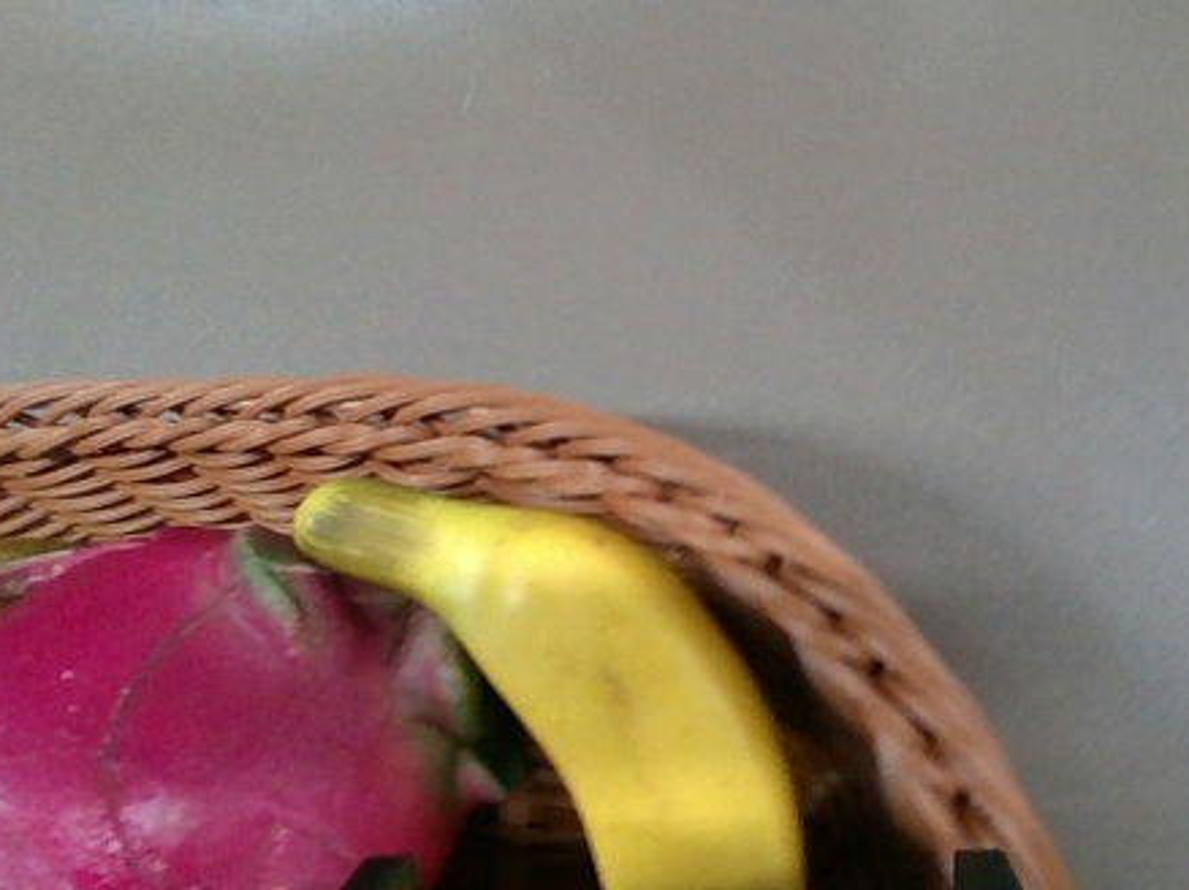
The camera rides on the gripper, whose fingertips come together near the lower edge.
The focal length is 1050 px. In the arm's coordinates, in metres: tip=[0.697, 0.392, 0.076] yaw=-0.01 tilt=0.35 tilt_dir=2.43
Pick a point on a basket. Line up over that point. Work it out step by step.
Basket: at (777, 595)
Going straight down, the gripper lands at: (712, 866)
Error right in the image: about 0.013 m
Error up in the image: about 0.046 m
Image right, in the arm's axes = (cos(yaw), sin(yaw)) = (cos(-0.01), sin(-0.01)) = (1.000, -0.010)
Image up, in the arm's axes = (-sin(yaw), cos(yaw)) = (0.010, 1.000)
Move = error right * image right + error up * image up = 0.013 * (1.000, -0.010) + 0.046 * (0.010, 1.000) = (0.013, 0.046) m
New position = tip + move = (0.697, 0.392) + (0.013, 0.046) = (0.710, 0.438) m
Distance to move = sqrt(0.013^2 + 0.046^2) = 0.048 m
Lined up before the move (within 0.02 m)? 0.048 >= 0.02, so no
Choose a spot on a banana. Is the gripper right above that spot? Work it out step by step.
Banana: at (655, 796)
Going straight down, the gripper lands at: (712, 866)
Error right in the image: about -0.008 m
Error up in the image: about 0.013 m
Image right, in the arm's axes = (cos(yaw), sin(yaw)) = (cos(-0.01), sin(-0.01)) = (1.000, -0.010)
Image up, in the arm's axes = (-sin(yaw), cos(yaw)) = (0.010, 1.000)
Move = error right * image right + error up * image up = -0.008 * (1.000, -0.010) + 0.013 * (0.010, 1.000) = (-0.008, 0.013) m
New position = tip + move = (0.697, 0.392) + (-0.008, 0.013) = (0.689, 0.405) m
Distance to move = sqrt((-0.008)^2 + 0.013^2) = 0.015 m
Lined up (within 0.02 m)? 0.015 < 0.02, so yes
